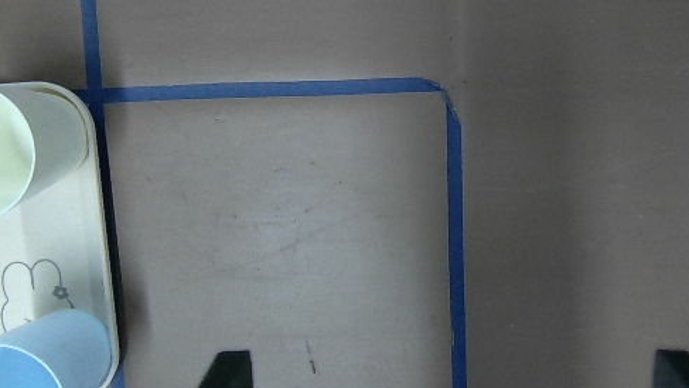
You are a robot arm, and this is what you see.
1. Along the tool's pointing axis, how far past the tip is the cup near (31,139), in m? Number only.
0.215
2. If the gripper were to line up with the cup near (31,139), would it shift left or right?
left
